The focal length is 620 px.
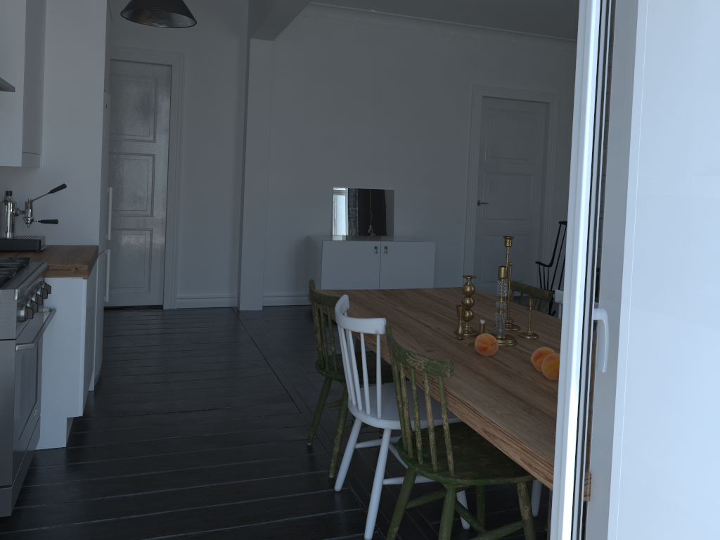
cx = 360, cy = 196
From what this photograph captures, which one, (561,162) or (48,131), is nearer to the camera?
(48,131)

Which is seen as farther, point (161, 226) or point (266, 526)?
point (161, 226)

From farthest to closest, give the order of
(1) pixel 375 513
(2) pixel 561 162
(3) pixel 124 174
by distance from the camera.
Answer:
1. (2) pixel 561 162
2. (3) pixel 124 174
3. (1) pixel 375 513

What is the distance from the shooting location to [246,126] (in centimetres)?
604

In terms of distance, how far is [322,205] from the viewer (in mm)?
6507

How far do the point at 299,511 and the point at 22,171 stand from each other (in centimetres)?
244

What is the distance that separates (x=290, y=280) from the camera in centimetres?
642

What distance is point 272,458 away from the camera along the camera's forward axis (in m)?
2.95

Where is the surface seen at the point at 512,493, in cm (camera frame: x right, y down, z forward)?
(67, 130, 271)

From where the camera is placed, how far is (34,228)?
141 inches

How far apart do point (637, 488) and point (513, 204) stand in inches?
377

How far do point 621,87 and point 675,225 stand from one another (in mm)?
3568

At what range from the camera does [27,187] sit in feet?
11.7

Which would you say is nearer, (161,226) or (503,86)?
(161,226)

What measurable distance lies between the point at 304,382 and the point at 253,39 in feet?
11.3

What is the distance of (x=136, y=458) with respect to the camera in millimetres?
2884

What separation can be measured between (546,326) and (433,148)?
4.26 meters

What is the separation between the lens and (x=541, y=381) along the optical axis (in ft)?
6.63

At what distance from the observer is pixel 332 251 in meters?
5.97

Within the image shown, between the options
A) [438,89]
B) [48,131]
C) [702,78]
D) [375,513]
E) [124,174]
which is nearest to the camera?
[375,513]

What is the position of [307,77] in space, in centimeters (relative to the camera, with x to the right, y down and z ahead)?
(-54, -122, 640)

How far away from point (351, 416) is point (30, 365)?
1699 millimetres

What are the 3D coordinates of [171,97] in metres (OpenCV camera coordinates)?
(-1.80, -0.95, 5.93)
